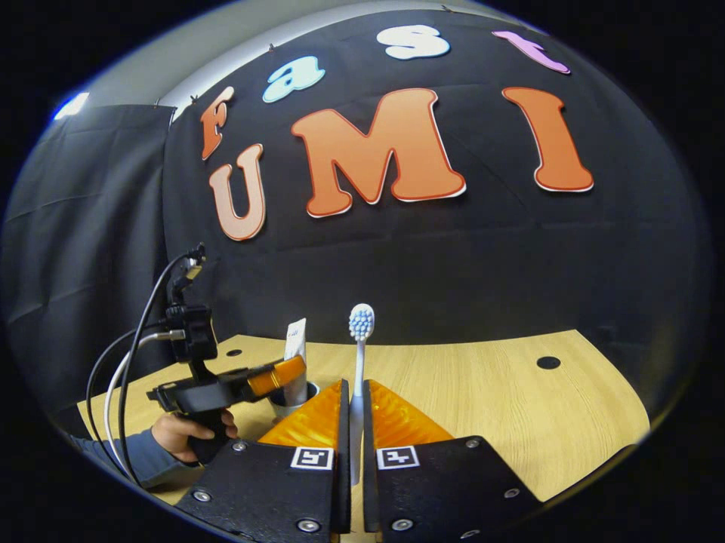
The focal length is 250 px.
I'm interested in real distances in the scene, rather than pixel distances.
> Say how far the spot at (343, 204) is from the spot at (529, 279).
0.453 m
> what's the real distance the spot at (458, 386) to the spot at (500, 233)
0.340 m
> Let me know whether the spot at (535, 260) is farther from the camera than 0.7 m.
no
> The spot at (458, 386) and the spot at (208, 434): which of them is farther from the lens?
the spot at (458, 386)
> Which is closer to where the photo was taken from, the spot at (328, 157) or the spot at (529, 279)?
the spot at (529, 279)
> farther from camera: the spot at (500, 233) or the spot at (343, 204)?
the spot at (343, 204)
